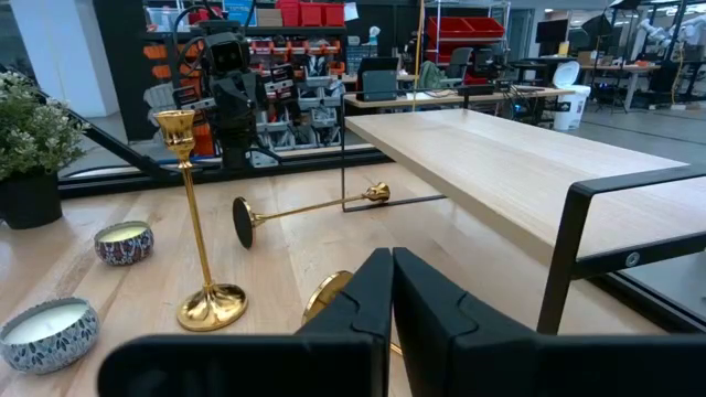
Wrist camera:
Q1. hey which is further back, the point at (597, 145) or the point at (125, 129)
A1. the point at (125, 129)

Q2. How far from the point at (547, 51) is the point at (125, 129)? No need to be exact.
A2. 5.8 m

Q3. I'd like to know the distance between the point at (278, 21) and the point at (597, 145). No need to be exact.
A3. 2.3 m

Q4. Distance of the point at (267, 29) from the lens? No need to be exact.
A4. 2.2 m

